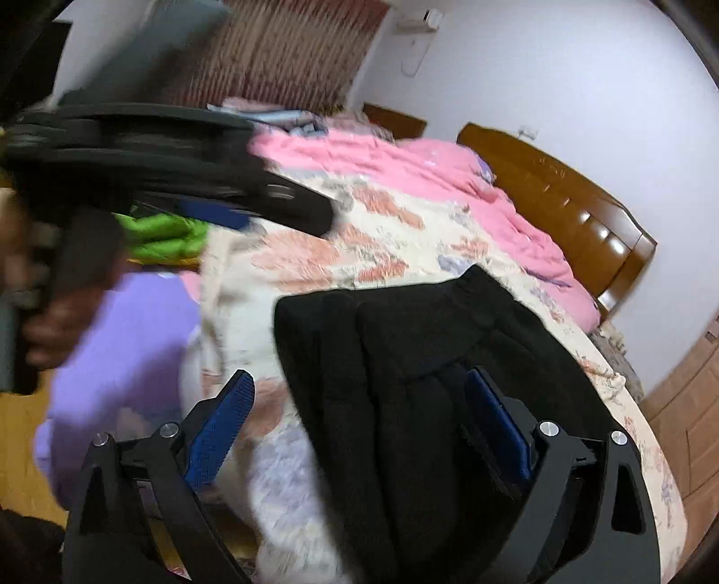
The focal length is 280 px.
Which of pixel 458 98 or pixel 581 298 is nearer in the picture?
pixel 581 298

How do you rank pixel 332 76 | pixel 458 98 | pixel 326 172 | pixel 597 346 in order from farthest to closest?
pixel 332 76 > pixel 458 98 > pixel 597 346 > pixel 326 172

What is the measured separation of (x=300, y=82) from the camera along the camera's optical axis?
9.852ft

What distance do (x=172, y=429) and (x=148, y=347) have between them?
238 mm

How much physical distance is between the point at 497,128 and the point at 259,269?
236.9 cm

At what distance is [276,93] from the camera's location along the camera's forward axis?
3001 millimetres

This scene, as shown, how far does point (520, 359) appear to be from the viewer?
0.561ft

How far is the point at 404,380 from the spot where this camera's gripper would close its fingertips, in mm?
28

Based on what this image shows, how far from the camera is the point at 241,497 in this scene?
117 mm

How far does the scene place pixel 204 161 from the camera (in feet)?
0.228

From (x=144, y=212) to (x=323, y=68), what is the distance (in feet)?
13.712

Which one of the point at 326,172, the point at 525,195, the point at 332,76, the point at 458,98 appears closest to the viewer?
the point at 326,172

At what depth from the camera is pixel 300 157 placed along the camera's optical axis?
663 millimetres

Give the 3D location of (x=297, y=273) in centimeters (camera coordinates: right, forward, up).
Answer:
(-6.4, 26.8, 2.5)

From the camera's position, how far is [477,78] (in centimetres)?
179.9

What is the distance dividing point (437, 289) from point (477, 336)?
1.99 inches

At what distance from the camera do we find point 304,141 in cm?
78.3

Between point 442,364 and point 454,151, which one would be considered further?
point 454,151

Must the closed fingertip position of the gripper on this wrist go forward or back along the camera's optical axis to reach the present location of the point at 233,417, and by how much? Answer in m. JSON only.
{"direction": "back", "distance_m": 0.040}

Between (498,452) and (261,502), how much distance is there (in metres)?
0.125

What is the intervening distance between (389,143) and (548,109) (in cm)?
138.8

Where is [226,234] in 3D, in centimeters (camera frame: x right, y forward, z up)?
(-15.6, 28.5, 7.5)

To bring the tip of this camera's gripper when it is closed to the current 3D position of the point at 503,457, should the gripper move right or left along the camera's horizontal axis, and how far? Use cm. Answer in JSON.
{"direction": "right", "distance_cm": 4.5}

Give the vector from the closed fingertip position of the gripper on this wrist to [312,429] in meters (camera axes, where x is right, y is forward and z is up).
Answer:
(-0.032, 0.027, -0.043)

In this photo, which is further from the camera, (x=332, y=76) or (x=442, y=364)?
(x=332, y=76)

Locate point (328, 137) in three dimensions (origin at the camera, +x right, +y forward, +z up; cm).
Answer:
(-13.5, 97.4, 65.1)

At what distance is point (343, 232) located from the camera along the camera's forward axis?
1.213 ft
